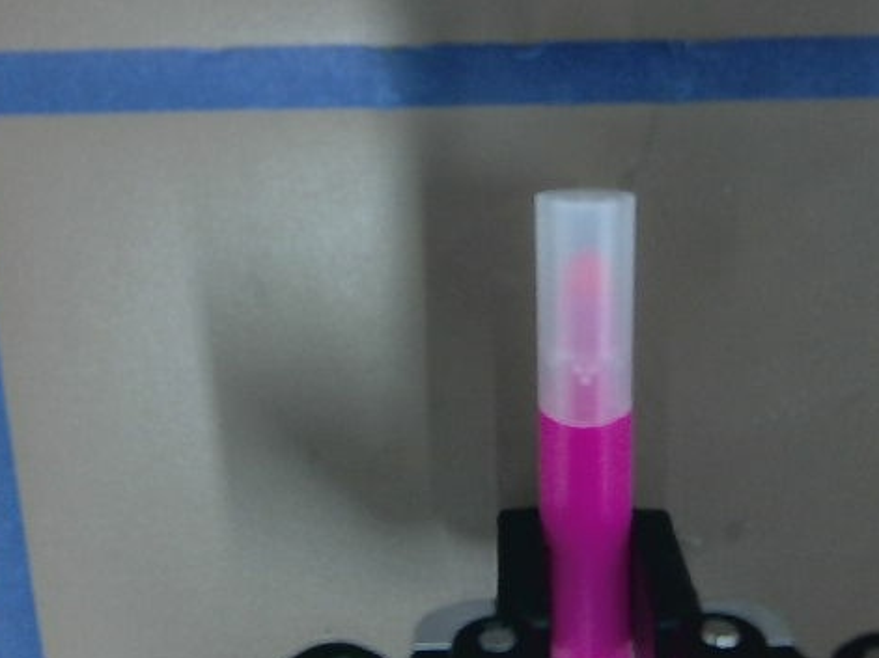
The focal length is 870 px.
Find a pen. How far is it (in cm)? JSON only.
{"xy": [583, 224], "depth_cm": 14.0}
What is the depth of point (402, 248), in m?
0.146
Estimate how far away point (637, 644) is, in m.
0.113
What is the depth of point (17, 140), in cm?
14.0
